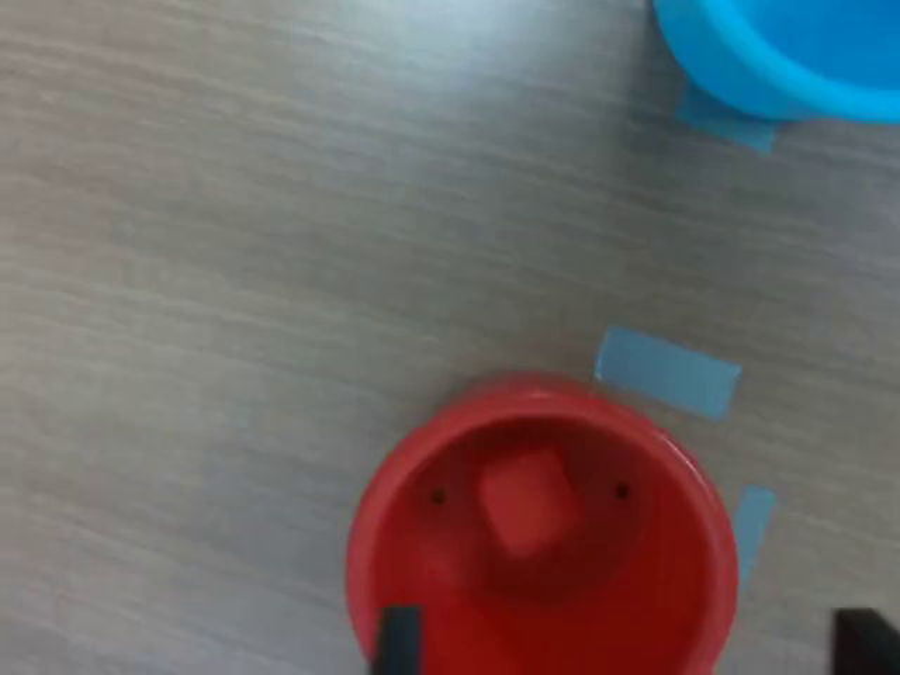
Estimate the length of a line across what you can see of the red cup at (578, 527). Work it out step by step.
True size ~ 9.1 cm
Edges: (353, 527), (730, 527)
Size in pixels = 730 - 353 = 377 px
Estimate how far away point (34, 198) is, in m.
0.28
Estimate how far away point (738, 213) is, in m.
0.27
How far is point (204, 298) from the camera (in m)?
0.28
